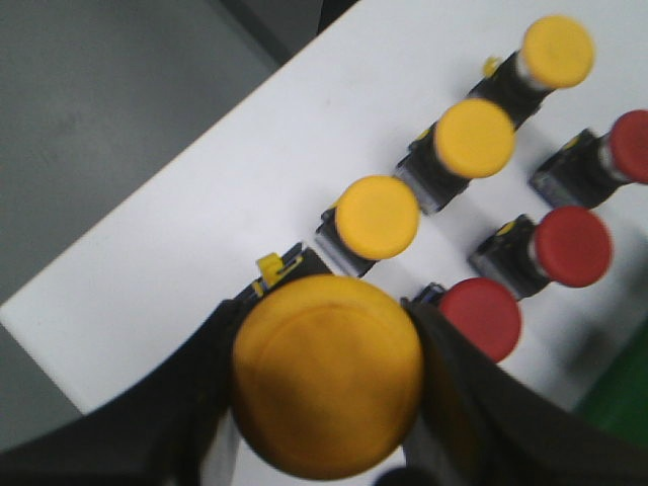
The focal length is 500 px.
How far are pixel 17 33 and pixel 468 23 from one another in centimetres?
110.9

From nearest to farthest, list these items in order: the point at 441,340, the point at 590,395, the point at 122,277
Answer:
the point at 441,340
the point at 590,395
the point at 122,277

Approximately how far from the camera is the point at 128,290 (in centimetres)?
27.3

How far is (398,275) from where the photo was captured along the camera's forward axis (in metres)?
0.295

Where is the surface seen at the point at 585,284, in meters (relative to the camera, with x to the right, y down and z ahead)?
(0.120, 0.029, 0.229)

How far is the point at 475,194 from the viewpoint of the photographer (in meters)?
0.310

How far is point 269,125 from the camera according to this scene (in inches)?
11.87

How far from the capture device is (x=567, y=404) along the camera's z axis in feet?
0.957

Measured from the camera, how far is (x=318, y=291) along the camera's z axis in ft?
0.344

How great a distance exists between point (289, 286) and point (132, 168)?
3.408 ft

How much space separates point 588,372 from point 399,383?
0.818 feet

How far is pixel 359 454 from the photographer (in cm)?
9.6

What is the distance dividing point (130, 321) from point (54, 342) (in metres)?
0.039

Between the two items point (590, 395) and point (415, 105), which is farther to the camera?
point (415, 105)

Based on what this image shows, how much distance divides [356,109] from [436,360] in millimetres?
235

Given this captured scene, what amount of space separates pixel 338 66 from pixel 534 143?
13.5cm

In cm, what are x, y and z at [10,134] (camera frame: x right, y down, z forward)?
(-65.7, -18.1, 104.6)

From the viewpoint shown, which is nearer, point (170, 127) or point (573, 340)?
point (573, 340)

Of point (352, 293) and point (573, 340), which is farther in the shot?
point (573, 340)

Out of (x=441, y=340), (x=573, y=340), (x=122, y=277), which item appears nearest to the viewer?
(x=441, y=340)

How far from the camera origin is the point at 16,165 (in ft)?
3.397

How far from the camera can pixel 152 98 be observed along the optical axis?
42.91 inches

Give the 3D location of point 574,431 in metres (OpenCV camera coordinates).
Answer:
(0.035, 0.029, 0.070)
